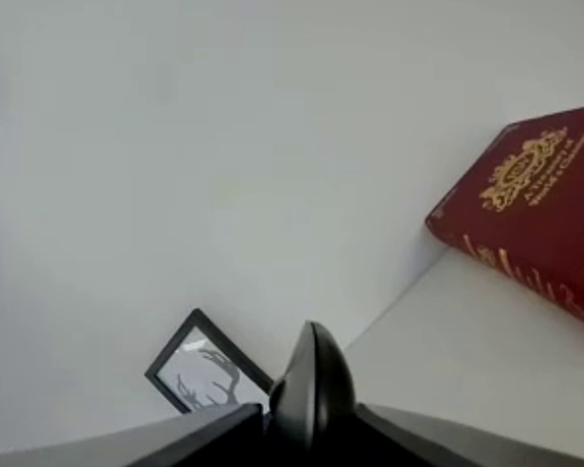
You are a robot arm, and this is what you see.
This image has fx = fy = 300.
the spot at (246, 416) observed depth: 3.3 in
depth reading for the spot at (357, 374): 12.6 in
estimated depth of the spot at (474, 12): 11.9 in
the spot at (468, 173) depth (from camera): 12.9 in
